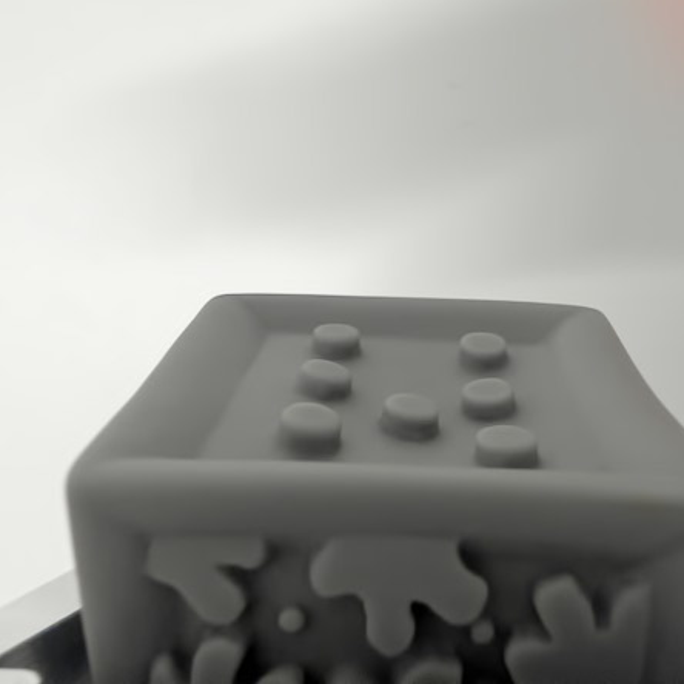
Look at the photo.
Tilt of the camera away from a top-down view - 19°
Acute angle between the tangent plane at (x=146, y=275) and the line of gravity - 90°
